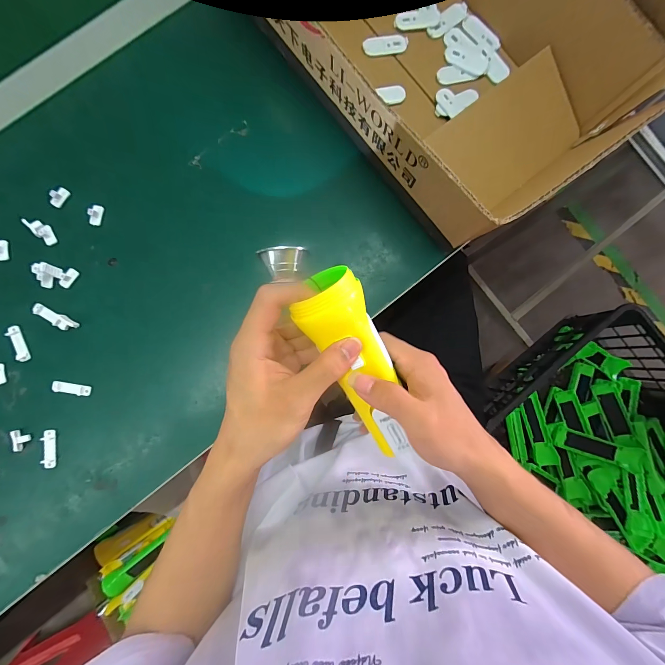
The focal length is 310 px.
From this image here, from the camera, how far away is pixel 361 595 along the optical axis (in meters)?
0.201

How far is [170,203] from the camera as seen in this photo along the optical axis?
1.105 ft

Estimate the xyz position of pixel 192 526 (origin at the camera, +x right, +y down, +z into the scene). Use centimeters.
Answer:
(-10.2, 14.1, 22.7)

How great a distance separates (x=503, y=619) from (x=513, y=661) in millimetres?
21

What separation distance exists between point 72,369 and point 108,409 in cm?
5.5

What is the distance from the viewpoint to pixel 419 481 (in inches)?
12.36

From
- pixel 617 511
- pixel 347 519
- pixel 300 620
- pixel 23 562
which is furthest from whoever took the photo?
pixel 617 511

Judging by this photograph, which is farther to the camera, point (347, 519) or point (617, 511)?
point (617, 511)

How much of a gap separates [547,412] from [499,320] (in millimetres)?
474

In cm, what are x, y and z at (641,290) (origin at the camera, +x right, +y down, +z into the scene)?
(114.7, -15.5, 115.7)

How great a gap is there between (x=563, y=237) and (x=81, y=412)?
149.2 centimetres

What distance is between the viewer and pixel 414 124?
13.24 inches

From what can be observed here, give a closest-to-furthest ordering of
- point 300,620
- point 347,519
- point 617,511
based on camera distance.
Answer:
1. point 300,620
2. point 347,519
3. point 617,511

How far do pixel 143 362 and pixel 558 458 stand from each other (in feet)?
2.570

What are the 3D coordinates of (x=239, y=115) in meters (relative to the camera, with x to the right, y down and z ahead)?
(-0.101, -0.235, 0.343)

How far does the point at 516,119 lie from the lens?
1.094ft

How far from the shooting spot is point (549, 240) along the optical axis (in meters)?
1.198

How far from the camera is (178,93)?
0.341 metres

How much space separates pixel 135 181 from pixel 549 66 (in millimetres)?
447

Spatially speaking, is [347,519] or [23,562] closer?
[347,519]

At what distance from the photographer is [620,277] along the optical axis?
1.160 metres

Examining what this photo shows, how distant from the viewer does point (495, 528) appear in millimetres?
251

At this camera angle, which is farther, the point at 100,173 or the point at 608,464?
the point at 608,464
